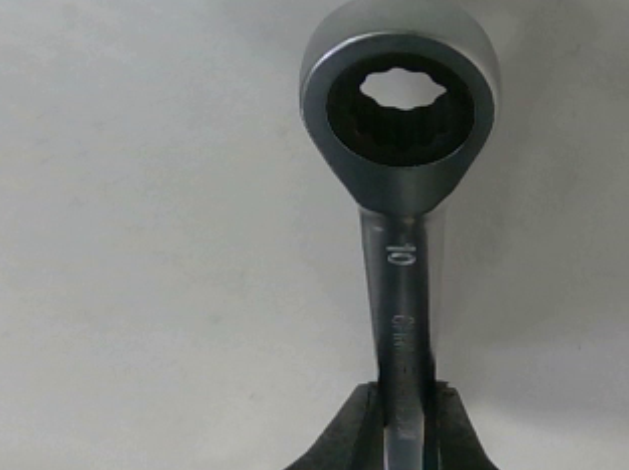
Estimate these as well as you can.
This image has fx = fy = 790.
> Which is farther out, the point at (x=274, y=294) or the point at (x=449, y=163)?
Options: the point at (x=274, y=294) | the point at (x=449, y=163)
the point at (x=274, y=294)
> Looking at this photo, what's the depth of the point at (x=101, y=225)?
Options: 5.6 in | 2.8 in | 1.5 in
5.6 in
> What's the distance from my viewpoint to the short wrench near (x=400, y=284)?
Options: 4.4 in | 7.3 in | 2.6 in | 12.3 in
4.4 in
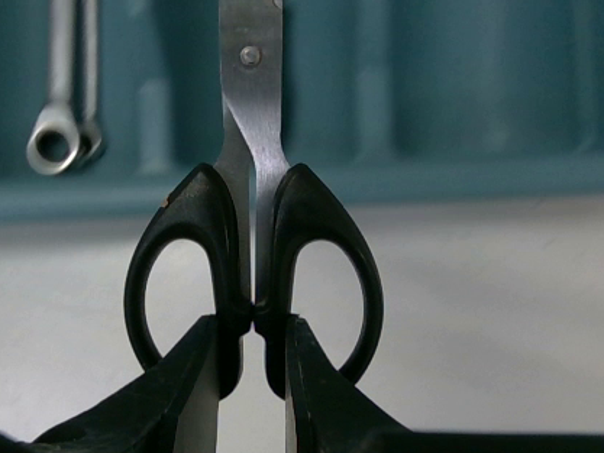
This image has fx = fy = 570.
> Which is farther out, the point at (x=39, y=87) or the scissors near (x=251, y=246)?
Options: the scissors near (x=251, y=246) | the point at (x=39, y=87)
the point at (x=39, y=87)
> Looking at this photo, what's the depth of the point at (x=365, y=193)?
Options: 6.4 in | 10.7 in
10.7 in
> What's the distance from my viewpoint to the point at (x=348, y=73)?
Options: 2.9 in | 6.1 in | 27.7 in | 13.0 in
13.0 in
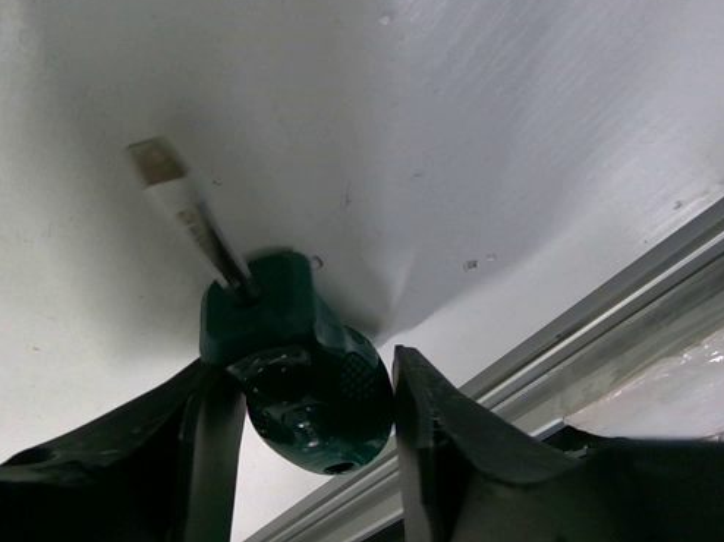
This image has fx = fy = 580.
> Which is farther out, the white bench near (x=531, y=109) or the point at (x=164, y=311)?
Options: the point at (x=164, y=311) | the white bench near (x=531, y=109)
the point at (x=164, y=311)
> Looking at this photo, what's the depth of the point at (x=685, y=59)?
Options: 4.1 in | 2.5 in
4.1 in
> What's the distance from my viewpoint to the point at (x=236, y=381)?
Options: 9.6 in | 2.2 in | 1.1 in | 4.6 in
4.6 in
